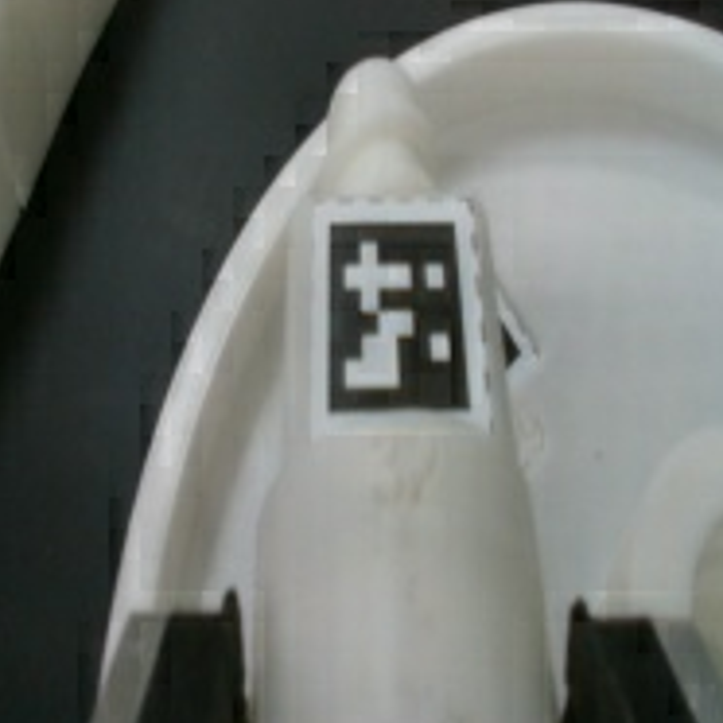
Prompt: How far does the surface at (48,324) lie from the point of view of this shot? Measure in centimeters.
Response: 14.3 cm.

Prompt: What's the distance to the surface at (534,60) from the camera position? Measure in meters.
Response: It's about 0.164 m away.

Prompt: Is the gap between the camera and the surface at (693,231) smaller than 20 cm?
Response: Yes.

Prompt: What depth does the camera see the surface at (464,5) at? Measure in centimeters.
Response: I'd estimate 18.8 cm.

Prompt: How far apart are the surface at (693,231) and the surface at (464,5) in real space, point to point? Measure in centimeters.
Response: About 7.5 cm, straight-line.

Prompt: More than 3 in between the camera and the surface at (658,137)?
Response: Yes.

